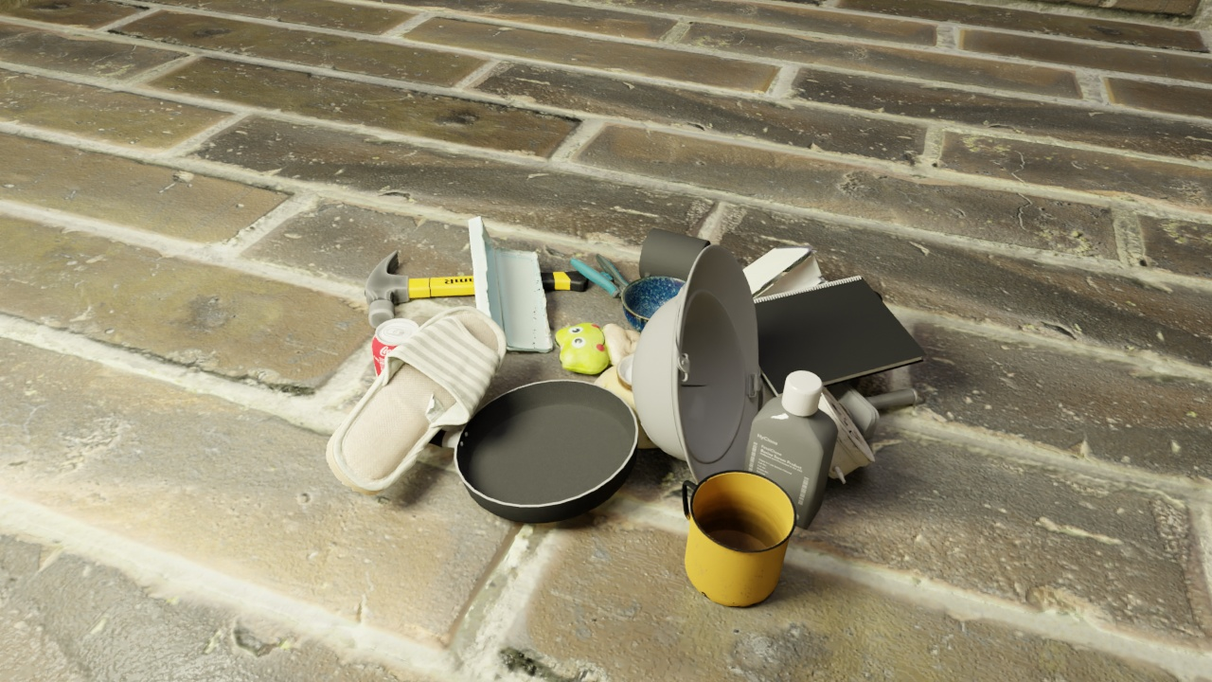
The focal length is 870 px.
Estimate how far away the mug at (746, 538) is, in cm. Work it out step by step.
Endpoints: (737, 470), (737, 607)
True span ≈ 13.6 cm
Span in the image = 607 - 470 = 137 px
Depth = focal length × true span / span in the image = 870 × 13.6 / 137 = 86.4 cm
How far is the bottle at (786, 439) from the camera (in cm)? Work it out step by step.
Endpoints: (800, 370), (806, 527)
True span ≈ 16.4 cm
Span in the image = √((806 - 800)² + (527 - 370)²) = 157 px
Depth = focal length × true span / span in the image = 870 × 16.4 / 157 = 90.9 cm
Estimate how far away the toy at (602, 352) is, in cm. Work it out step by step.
Endpoints: (554, 338), (638, 338)
True span ≈ 11.1 cm
Span in the image = 638 - 554 = 84 px
Depth = focal length × true span / span in the image = 870 × 11.1 / 84 = 115.0 cm
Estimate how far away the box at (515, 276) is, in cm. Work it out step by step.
Endpoints: (471, 218), (551, 350)
True span ≈ 21.2 cm
Span in the image = √((551 - 471)² + (350 - 218)²) = 154 px
Depth = focal length × true span / span in the image = 870 × 21.2 / 154 = 119.8 cm
